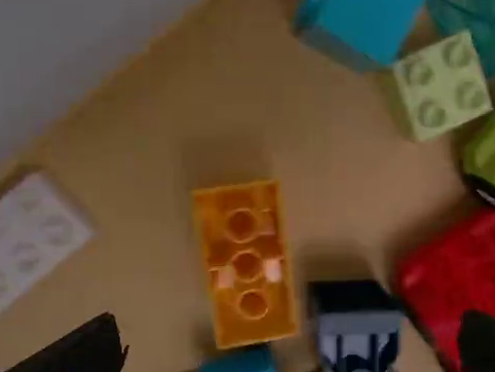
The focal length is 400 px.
Please say if the white block at (14, 248) is on the left or right of the tool.
left

Give me the fingertip distance to the orange block at (248, 262). Round it.
6 centimeters

Checking: how far is the white block at (14, 248) from my camera right now? Round it.
15 centimeters

